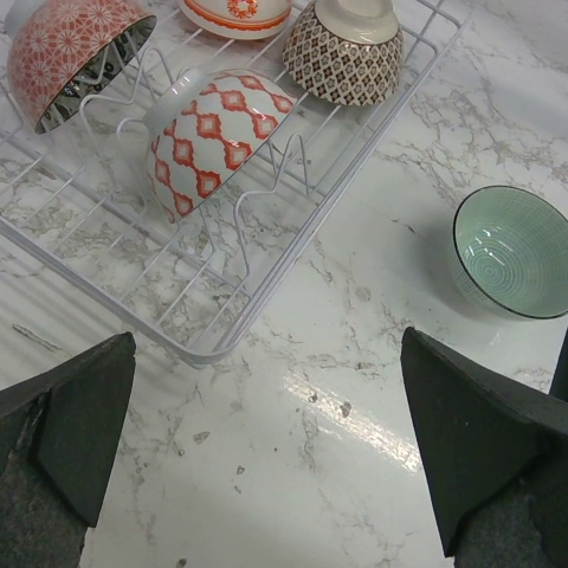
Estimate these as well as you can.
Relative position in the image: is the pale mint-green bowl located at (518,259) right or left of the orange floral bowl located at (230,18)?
Right.
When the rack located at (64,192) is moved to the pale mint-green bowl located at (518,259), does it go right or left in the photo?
Right.
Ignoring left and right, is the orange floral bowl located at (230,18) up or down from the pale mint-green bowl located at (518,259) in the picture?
Up.
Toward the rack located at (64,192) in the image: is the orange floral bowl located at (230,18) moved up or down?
Down.
